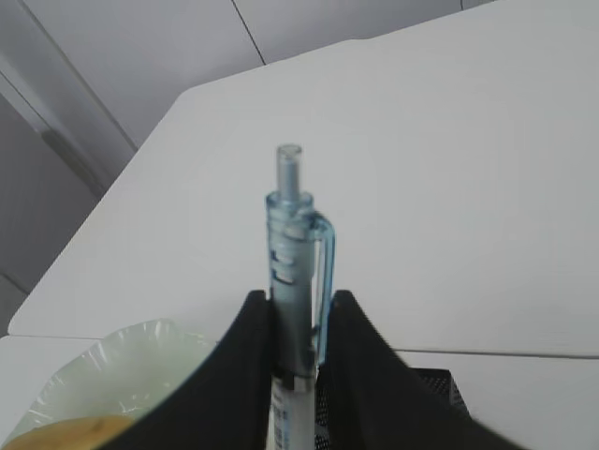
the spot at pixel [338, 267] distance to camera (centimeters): 45.4
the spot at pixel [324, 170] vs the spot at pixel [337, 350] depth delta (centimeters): 49.0
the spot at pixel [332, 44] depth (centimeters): 92.0
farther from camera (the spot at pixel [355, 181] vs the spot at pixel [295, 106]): spot at pixel [295, 106]
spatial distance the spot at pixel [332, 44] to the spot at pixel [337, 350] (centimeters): 90.2
